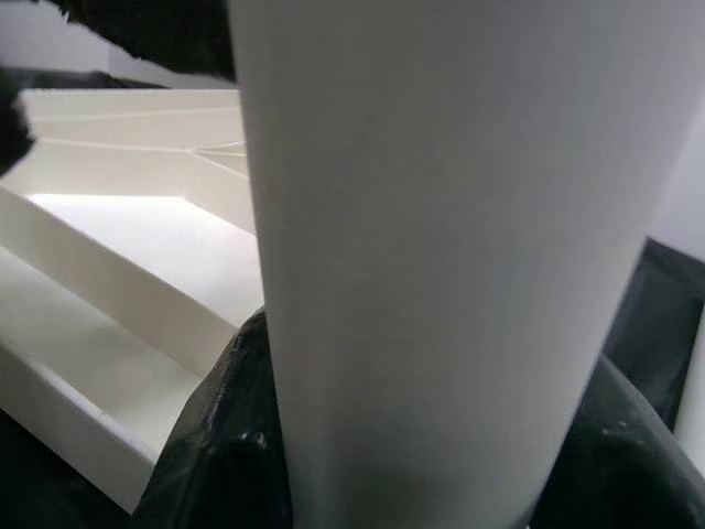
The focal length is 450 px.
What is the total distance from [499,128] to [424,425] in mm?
34

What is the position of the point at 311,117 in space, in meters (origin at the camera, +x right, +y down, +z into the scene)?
(-0.005, -0.016, 0.049)

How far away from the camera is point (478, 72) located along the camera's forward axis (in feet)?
0.145

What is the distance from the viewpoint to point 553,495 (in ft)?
0.192

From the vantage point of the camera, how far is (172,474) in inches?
2.17

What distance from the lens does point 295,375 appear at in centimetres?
5.6

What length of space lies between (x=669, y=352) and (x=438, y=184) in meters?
0.317

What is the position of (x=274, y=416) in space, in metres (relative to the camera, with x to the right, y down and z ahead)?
(-0.010, 0.021, 0.059)

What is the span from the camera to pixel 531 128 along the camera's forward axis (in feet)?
0.151

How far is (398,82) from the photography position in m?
0.046

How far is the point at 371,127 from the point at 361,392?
0.030 metres

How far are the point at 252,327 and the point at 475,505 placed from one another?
0.129ft

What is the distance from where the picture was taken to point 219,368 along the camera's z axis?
65 millimetres

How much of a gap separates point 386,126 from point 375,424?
0.035 meters

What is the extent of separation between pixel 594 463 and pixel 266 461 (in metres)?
0.041

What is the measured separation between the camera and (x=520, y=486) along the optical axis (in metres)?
0.057

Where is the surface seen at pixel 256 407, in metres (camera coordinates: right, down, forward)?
(-0.013, 0.019, 0.059)

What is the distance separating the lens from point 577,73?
0.143 feet
